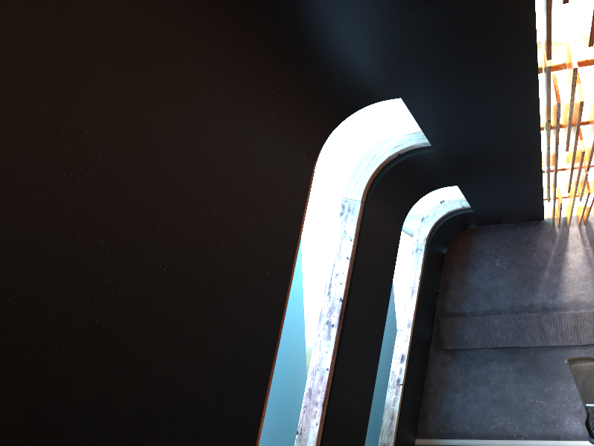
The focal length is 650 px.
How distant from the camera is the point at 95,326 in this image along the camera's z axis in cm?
260

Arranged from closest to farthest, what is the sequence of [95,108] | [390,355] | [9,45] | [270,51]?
[9,45]
[95,108]
[270,51]
[390,355]

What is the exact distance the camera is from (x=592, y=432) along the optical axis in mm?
6882

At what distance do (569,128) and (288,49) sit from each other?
2.49 m

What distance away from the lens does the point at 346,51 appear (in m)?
3.55

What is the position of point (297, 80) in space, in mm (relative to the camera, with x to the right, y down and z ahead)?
(5, -805, 3652)

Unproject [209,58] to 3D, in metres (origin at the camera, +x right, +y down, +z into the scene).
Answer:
(-0.40, -0.75, 2.94)

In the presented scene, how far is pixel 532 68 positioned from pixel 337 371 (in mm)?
3073

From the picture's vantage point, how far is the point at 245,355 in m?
3.96

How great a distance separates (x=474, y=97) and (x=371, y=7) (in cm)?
157

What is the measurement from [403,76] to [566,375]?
23.2 feet

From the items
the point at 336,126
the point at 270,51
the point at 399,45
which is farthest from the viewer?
the point at 336,126

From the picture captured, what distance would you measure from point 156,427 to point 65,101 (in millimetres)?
1665

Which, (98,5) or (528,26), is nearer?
(98,5)

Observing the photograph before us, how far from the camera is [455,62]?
3.76m

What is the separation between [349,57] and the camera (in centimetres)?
362

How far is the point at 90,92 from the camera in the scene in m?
2.30

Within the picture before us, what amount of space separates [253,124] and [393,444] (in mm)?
6278

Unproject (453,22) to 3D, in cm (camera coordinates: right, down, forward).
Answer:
(81, -103, 325)

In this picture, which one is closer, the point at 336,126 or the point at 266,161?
the point at 266,161

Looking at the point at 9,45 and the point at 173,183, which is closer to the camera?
the point at 9,45

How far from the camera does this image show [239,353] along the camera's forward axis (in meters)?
3.88

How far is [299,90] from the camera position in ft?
12.3
